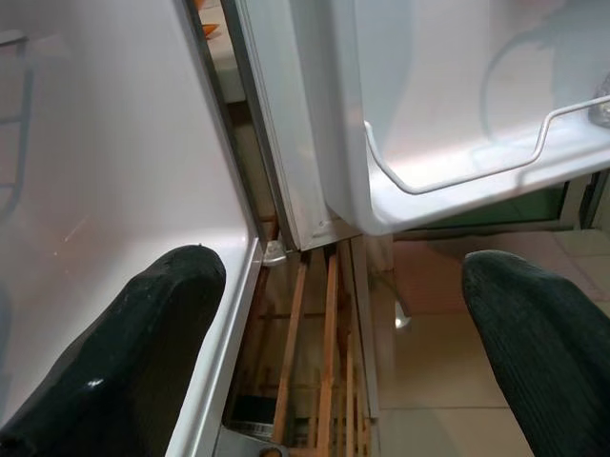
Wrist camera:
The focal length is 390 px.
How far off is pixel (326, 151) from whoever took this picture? 27.0 centimeters
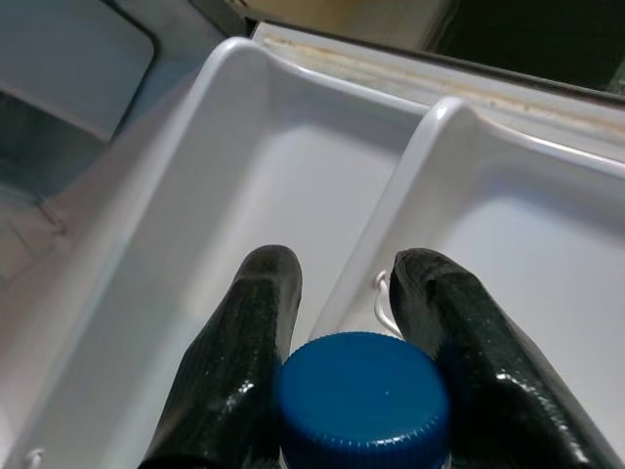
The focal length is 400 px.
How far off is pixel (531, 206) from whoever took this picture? 19.0 centimeters
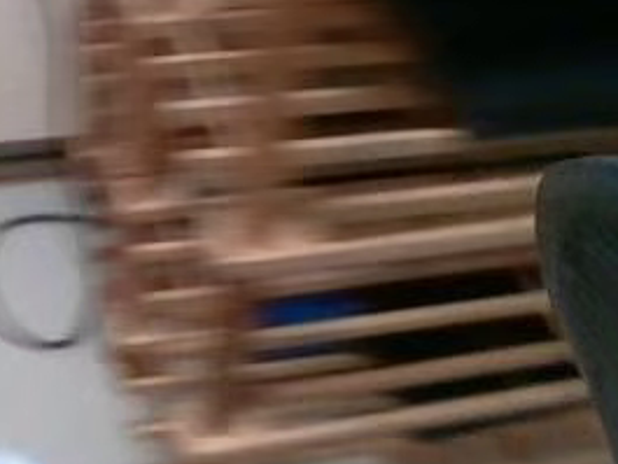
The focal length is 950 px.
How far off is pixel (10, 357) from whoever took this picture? 92.8 centimeters
